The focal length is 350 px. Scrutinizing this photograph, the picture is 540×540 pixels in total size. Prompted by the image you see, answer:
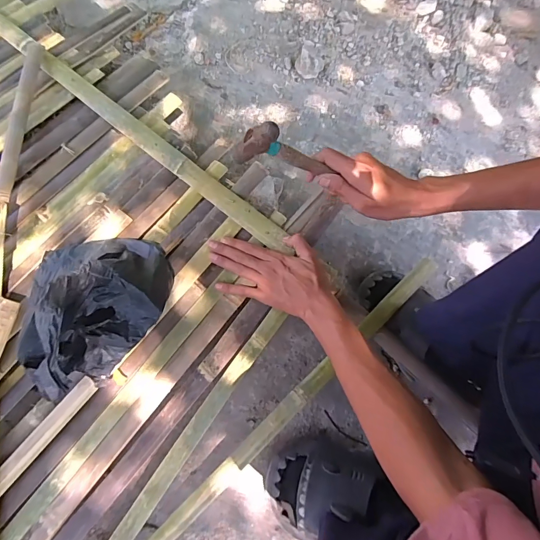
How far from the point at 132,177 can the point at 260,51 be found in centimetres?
44.7

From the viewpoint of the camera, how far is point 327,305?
51.1 cm

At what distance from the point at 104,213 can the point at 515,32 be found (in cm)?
109.8

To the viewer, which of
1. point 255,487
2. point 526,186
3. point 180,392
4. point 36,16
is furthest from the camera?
point 36,16

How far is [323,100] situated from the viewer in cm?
77.7

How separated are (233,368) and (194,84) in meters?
0.591

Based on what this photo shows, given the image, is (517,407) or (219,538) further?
(219,538)

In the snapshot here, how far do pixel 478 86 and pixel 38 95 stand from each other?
975mm

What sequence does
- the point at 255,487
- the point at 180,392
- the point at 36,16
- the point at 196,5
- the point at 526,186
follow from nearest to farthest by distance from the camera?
the point at 526,186, the point at 180,392, the point at 255,487, the point at 36,16, the point at 196,5

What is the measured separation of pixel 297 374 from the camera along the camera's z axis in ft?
2.042

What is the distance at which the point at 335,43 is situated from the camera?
0.797m

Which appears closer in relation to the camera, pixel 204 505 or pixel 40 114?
pixel 204 505

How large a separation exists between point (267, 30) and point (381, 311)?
68.3 cm

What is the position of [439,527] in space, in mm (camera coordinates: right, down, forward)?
(124, 188, 286)

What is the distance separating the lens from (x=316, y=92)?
2.556 feet

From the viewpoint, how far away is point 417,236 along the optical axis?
28.96 inches

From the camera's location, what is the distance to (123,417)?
51.4 centimetres

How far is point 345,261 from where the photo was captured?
69.6cm

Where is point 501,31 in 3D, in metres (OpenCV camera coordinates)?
(0.591, -0.614, 0.899)

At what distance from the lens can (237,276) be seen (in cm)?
57.0

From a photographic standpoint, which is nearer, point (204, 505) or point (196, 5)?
point (204, 505)

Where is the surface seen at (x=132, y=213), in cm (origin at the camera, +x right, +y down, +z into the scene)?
(-22.9, -9.5, 56.8)

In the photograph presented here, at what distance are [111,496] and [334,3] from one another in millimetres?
1066
